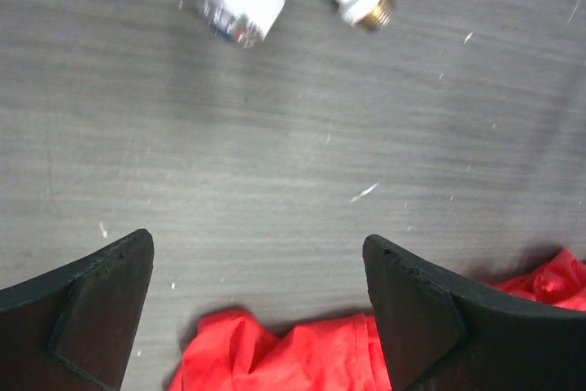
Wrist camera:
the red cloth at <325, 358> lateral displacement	5.8 centimeters to the right
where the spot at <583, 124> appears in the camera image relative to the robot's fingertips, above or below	above
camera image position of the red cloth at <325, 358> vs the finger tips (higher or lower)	lower
